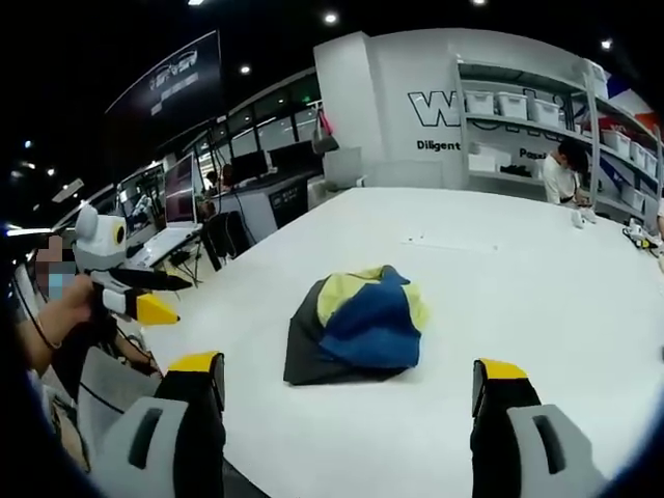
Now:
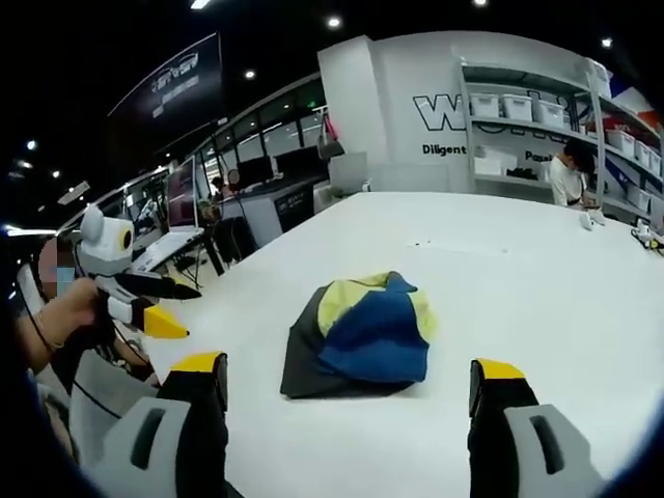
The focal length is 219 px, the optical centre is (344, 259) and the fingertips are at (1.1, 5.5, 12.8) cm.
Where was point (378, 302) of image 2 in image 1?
[374, 294]
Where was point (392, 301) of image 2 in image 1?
[387, 293]
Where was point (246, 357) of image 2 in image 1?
[246, 350]
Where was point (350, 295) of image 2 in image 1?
[347, 287]
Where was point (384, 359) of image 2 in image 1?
[380, 347]
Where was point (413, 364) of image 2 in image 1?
[407, 351]
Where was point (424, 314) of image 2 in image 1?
[417, 305]
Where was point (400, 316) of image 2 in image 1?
[395, 307]
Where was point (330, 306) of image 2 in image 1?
[329, 298]
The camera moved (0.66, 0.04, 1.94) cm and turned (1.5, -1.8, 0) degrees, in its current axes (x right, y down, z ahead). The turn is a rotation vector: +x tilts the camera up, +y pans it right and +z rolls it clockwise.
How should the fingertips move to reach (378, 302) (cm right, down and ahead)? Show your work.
Same point in image 1: (374, 294)
Lens distortion: small
Corrected for the turn = (374, 294) rotated by (-1.5, 1.8, 0) degrees = (381, 300)
Shift in x = 381 - 378 = 3 px, too small to triangulate
Depth ~ 25.4 cm
Right of the camera = (x - centre x) * depth / focal length = (378 - 344) * 25.4 / 219 = 3.9 cm
Down from the camera = (y - centre y) * depth / focal length = (302 - 259) * 25.4 / 219 = 5.0 cm
From the fingertips = (right, down, depth) - fingertips = (3.9, 5.0, 25.4) - (1.1, 5.5, 12.8) = (2.8, -0.5, 12.6) cm
Would the fingertips close on that exact spot? no
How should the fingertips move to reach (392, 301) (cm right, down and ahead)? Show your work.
Same point in image 1: (387, 293)
Lens distortion: small
Corrected for the turn = (387, 293) rotated by (-1.5, 1.8, 0) degrees = (394, 299)
Shift in x = 394 - 392 = 2 px, too small to triangulate
Depth ~ 25.0 cm
Right of the camera ~ 5.7 cm
Down from the camera ~ 4.9 cm
From the fingertips = (right, down, depth) - fingertips = (5.7, 4.9, 25.0) - (1.1, 5.5, 12.8) = (4.6, -0.6, 12.2) cm
Would the fingertips close on that exact spot? no
